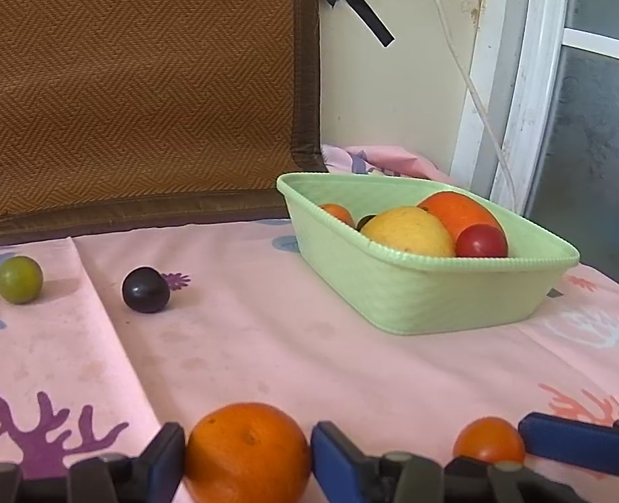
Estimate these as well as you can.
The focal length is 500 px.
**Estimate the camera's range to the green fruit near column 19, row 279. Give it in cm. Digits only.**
23.5

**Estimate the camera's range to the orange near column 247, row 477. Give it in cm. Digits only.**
12.3

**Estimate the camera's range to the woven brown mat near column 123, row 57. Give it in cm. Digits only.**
39.8

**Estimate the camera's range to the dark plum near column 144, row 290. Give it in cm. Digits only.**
24.7

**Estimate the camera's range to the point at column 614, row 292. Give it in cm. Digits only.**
39.7

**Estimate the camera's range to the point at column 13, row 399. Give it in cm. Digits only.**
17.2

